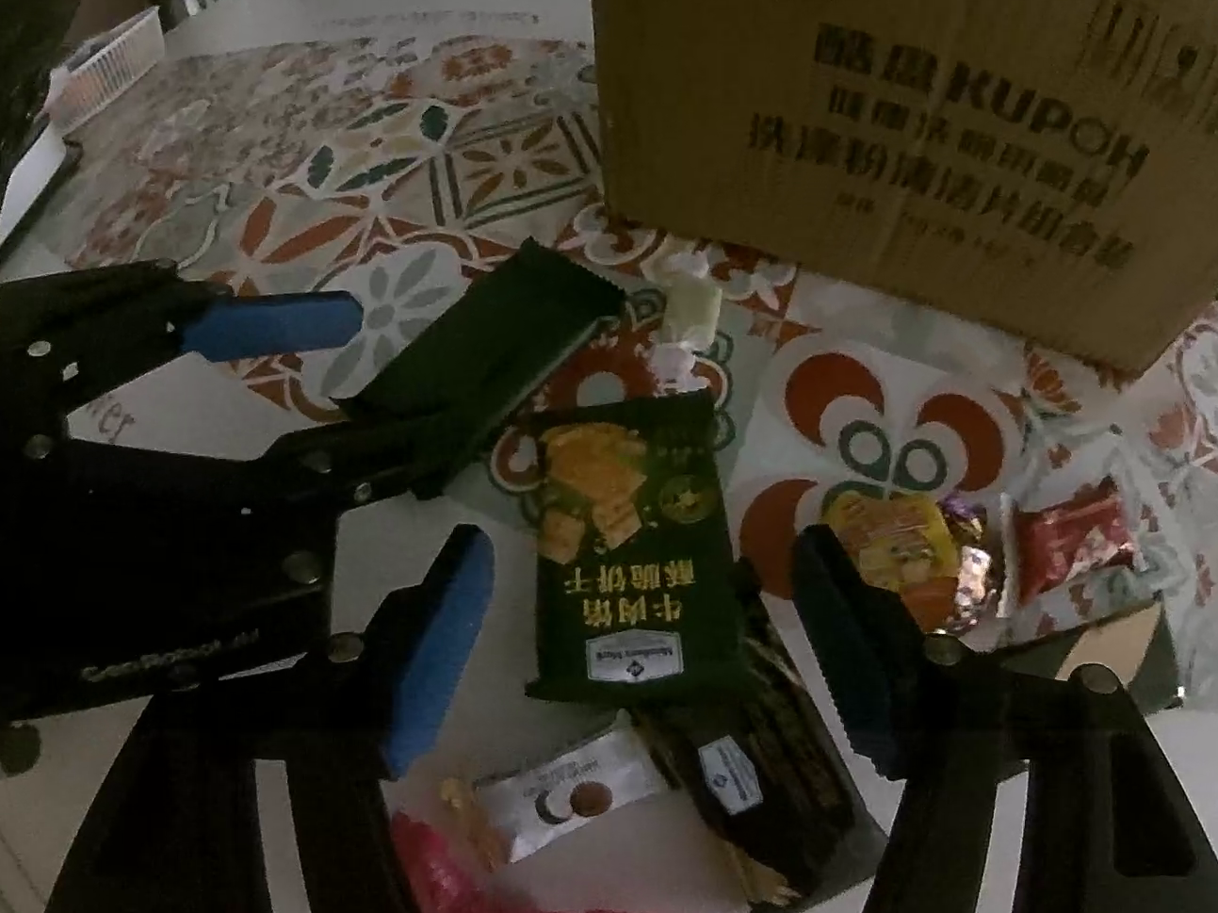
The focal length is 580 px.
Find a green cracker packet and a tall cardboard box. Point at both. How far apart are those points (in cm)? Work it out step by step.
Green cracker packet: pixel (641, 614), depth ≈ 12.0 cm
Tall cardboard box: pixel (870, 61), depth ≈ 12.9 cm
Offset in the image plane ≈ 14.9 cm
Depth offset = 12.9 − 12.0 = 0.9 cm
Total distance = √(offset in the image plane² + depth offset²) = √(14.9² + 0.9²) = 14.9 cm
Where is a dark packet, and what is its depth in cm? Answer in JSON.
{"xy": [761, 767], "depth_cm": 10.6}
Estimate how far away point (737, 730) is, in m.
0.112
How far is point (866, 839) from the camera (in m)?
0.093
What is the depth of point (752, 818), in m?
0.099
